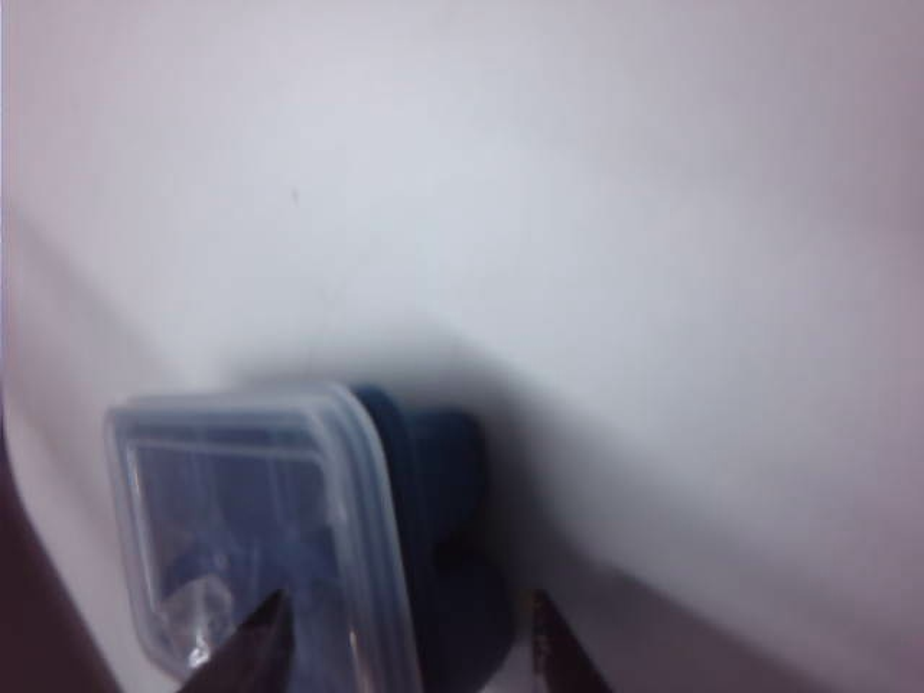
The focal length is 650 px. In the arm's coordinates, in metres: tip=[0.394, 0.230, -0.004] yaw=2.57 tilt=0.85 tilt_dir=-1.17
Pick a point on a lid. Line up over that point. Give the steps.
Lid: pixel (264, 480)
Going straight down, the gripper lands at: (408, 599)
Offset right in the picture: about -0.032 m
Offset up in the picture: about 0.011 m
Picture right, in the arm's axes = (cos(yaw), sin(yaw)) = (cos(2.57), sin(2.57)) = (-0.841, 0.541)
Picture up, in the arm's axes = (-sin(yaw), cos(yaw)) = (-0.541, -0.841)
Move = offset right * picture right + offset up * picture up = -0.032 * (-0.841, 0.541) + 0.011 * (-0.541, -0.841) = (0.021, -0.027) m
Target = tip + move = (0.394, 0.230) + (0.021, -0.027) = (0.415, 0.203) m
Distance to move = sqrt(0.021^2 + (-0.027)^2) = 0.034 m
Lined up before the move (within 0.02 m)? 0.034 >= 0.02, so no
